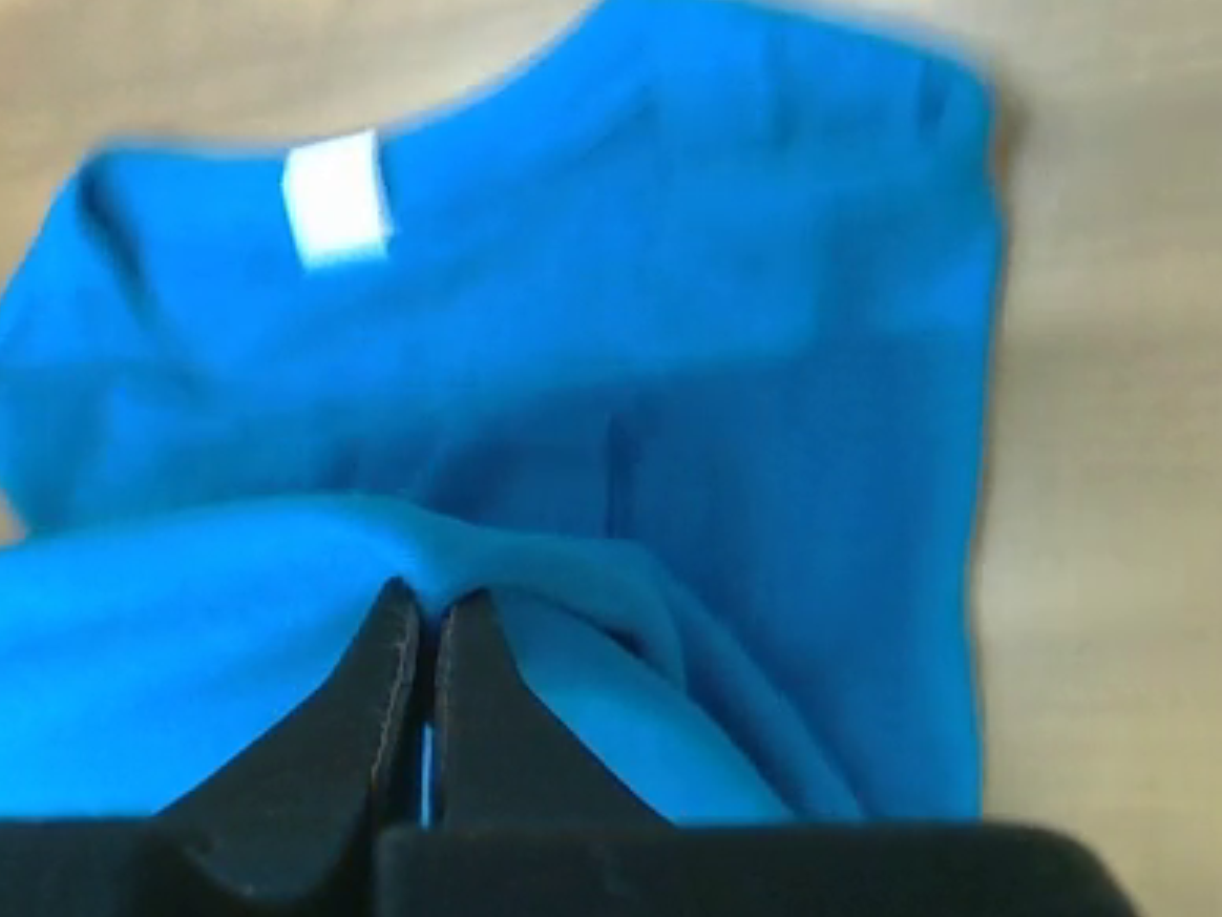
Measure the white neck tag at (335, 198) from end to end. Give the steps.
Real size ≈ 2.7 cm
Edge pixels: (325, 141), (346, 259)
Size in pixels = √((346 − 325)² + (259 − 141)²) = 120 px
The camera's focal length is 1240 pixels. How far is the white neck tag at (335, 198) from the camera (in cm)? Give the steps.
Depth = focal length × real size ÷ size in pixels = 1240 × 2.7 ÷ 120 = 27.9 cm
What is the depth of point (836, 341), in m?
0.234
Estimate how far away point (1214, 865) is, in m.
0.228
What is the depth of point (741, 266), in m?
0.239
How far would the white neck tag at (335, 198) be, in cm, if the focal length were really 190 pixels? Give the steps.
Depth = focal length × real size ÷ size in pixels = 190 × 2.7 ÷ 120 = 4.3 cm
